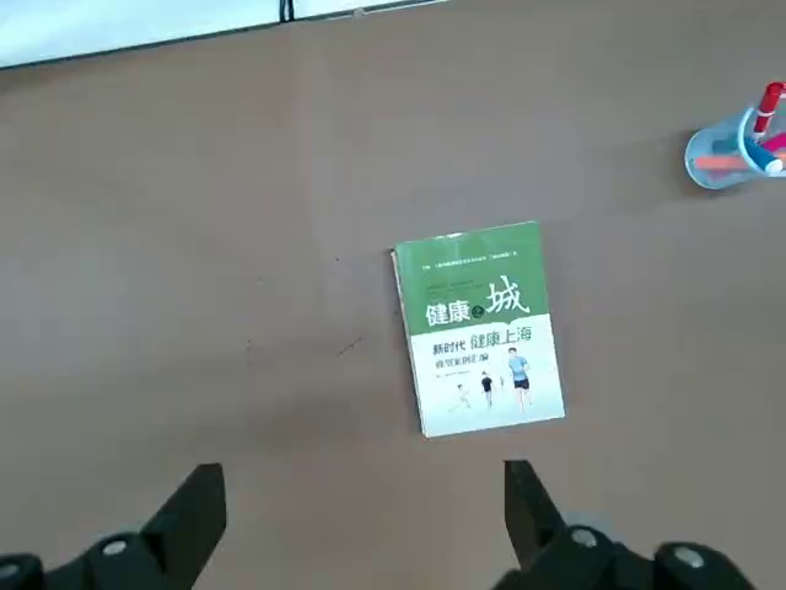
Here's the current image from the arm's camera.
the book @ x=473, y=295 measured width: 17.5 centimeters
